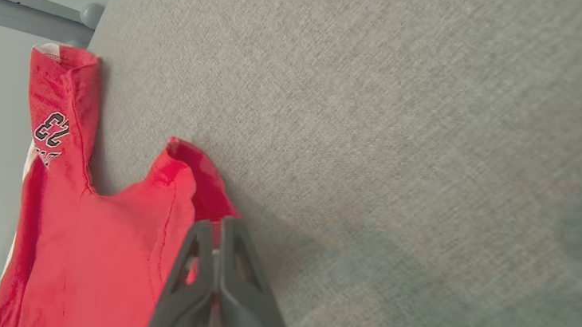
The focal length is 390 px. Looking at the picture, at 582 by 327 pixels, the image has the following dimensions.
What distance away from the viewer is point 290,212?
0.183 m

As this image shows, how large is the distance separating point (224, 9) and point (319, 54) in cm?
7.3

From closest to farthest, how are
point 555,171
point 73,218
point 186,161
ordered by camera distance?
1. point 555,171
2. point 186,161
3. point 73,218

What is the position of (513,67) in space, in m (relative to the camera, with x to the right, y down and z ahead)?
(0.070, -0.030, 0.144)

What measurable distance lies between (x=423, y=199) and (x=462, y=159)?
0.060ft

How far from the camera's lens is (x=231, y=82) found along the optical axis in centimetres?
21.2

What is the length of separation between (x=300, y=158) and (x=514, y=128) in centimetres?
7.8

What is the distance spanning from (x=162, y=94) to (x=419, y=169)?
0.542ft

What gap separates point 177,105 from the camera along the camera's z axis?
237 millimetres

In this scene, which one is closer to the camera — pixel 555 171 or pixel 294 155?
pixel 555 171

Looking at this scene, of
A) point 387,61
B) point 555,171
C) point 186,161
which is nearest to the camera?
point 555,171

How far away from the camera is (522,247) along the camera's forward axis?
0.138 metres

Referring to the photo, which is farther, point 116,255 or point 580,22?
point 116,255

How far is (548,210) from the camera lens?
0.136 metres

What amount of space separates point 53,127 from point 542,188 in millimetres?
322

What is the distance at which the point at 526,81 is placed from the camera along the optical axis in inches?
5.58

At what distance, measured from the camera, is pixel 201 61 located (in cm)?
22.9

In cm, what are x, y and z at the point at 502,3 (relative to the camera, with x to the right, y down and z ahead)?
(6.8, -5.2, 14.8)

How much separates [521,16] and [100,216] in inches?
8.40

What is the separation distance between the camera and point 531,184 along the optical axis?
138mm

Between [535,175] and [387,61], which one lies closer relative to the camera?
[535,175]

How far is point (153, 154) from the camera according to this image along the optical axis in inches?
9.75

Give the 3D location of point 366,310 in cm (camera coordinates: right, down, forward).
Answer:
(3.0, 5.9, 16.2)
